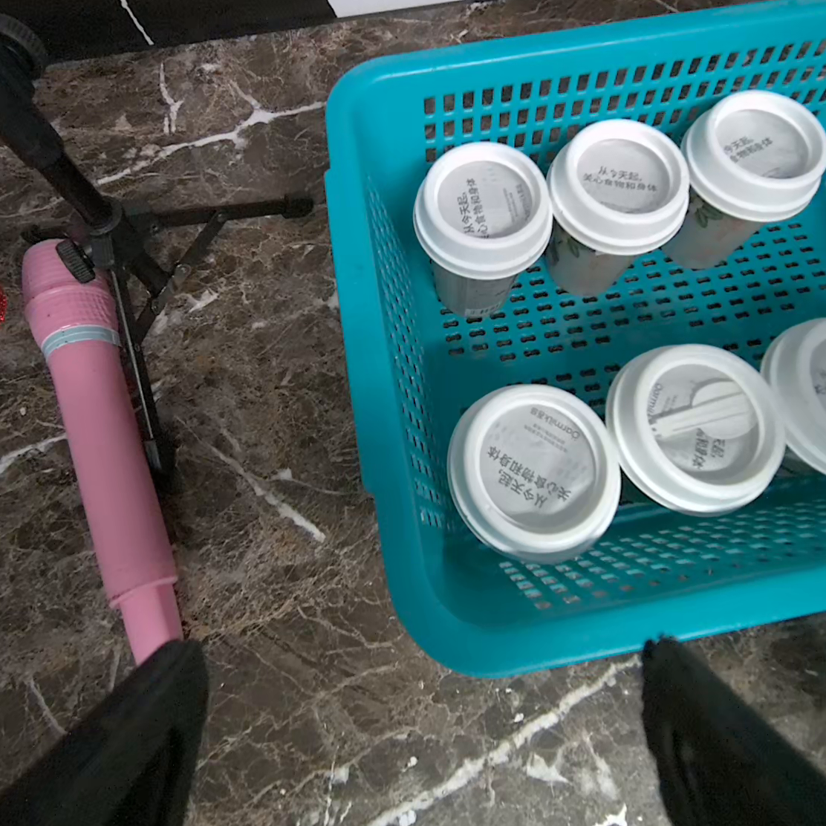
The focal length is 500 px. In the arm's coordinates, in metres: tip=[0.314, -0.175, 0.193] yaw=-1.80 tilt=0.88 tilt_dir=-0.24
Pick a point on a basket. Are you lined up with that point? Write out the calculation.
Basket: pixel (570, 39)
Spot straight below the gripper: (420, 641)
Offset right in the picture ≈ 0.076 m
Offset up in the picture ≈ 0.258 m
Picture right, in the arm's axes = (cos(yaw), sin(yaw)) = (cos(-1.80), sin(-1.80)) = (-0.227, -0.974)
Picture up, in the arm's axes = (-sin(yaw), cos(yaw)) = (0.974, -0.227)
Move = offset right * picture right + offset up * picture up = 0.076 * (-0.227, -0.974) + 0.258 * (0.974, -0.227) = (0.234, -0.133) m
Target = tip + move = (0.314, -0.175) + (0.234, -0.133) = (0.548, -0.308) m
Distance to move = sqrt(0.234^2 + (-0.133)^2) = 0.269 m
Lined up (within 0.02 m)? 0.269 >= 0.02, so no
